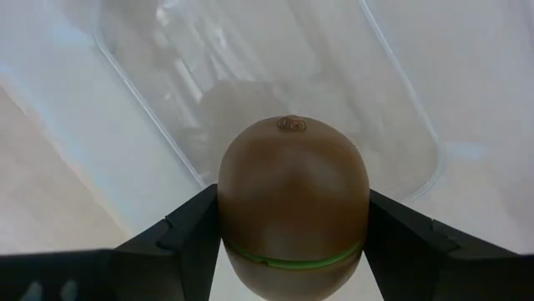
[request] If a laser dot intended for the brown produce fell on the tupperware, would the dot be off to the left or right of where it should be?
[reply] right
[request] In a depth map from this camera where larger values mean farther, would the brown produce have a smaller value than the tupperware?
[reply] yes
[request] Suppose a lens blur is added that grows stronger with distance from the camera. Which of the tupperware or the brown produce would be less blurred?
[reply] the brown produce
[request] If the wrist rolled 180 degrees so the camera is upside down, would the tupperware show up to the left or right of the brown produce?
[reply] left
